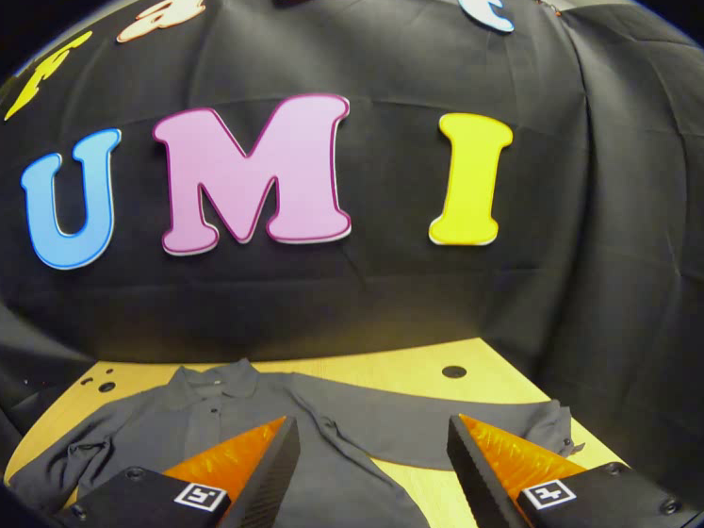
(1) Give an estimate of the distance between the table at (375, 363) and the point at (401, 434).
Solution: The point at (401, 434) lies at a distance from the table at (375, 363) of about 29.2 cm.
(2) Give an estimate of the distance between the point at (220, 208) and the shirt at (234, 426).
Solution: The shirt at (234, 426) lies at a distance from the point at (220, 208) of about 47.9 cm.
(3) Give an estimate of the distance between the point at (543, 469) and the point at (579, 393).
Solution: The point at (579, 393) lies at a distance from the point at (543, 469) of about 90.5 cm.
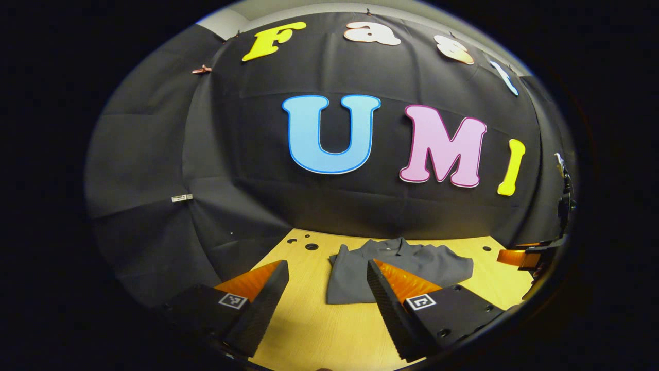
(4) Give an estimate of the distance between the point at (417, 115) and the garment at (355, 278).
Solution: The garment at (355, 278) lies at a distance from the point at (417, 115) of about 62.1 cm.
(5) Give an estimate of the distance between the point at (311, 223) and the point at (367, 103).
Solution: The point at (367, 103) lies at a distance from the point at (311, 223) of about 60.3 cm.
(6) Give an estimate of the distance between the point at (347, 115) and the point at (280, 123).
Solution: The point at (280, 123) lies at a distance from the point at (347, 115) of about 24.9 cm.
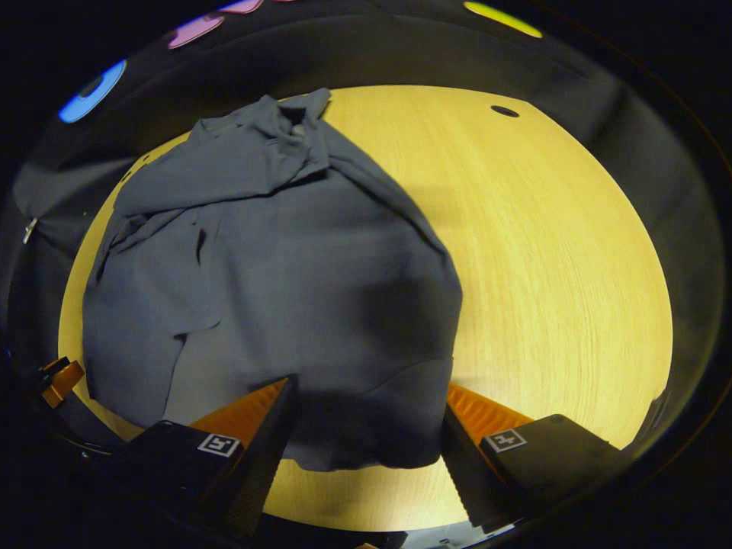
(7) Give an estimate of the distance between the point at (216, 418) and the shirt at (290, 267).
Solution: The shirt at (290, 267) lies at a distance from the point at (216, 418) of about 13.5 cm.
(8) Give an estimate of the distance between the point at (386, 363) and the point at (502, 191).
Solution: The point at (502, 191) lies at a distance from the point at (386, 363) of about 21.7 cm.
(9) Give an estimate of the distance between the point at (459, 257) and the point at (517, 249).
Solution: The point at (517, 249) lies at a distance from the point at (459, 257) of about 5.7 cm.
